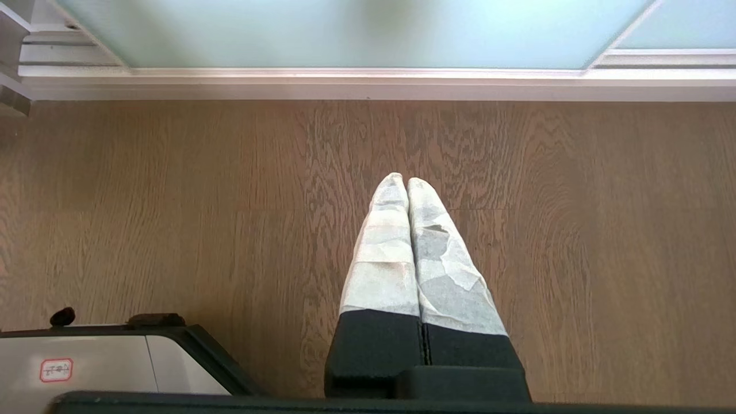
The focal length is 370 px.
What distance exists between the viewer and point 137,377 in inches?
15.71

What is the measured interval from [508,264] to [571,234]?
13.7 cm

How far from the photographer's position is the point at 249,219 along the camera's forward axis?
698 millimetres

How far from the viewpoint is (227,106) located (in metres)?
0.739

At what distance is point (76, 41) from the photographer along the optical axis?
680 mm

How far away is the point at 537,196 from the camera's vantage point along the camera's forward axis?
0.709m

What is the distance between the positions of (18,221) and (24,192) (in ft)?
0.183

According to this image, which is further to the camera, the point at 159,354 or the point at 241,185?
the point at 241,185

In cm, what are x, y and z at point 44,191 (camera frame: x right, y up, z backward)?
(-62.8, 3.5, -69.9)

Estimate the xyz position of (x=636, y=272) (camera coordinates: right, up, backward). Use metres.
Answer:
(0.498, -0.118, -0.688)

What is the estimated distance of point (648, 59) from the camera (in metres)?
0.639

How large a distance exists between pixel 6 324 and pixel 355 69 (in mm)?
779

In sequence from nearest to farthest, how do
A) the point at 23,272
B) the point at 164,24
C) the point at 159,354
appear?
the point at 159,354, the point at 164,24, the point at 23,272

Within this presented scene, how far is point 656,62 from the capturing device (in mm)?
645

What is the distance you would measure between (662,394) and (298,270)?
685 mm

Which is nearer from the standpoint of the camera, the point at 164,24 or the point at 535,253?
the point at 164,24

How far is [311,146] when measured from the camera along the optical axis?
0.726m

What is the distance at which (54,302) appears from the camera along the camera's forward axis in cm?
66.3

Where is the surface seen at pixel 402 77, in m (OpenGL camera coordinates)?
(0.057, 0.244, -0.681)

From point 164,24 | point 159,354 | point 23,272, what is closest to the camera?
point 159,354

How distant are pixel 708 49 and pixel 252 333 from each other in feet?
3.177

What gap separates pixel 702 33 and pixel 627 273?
414 mm
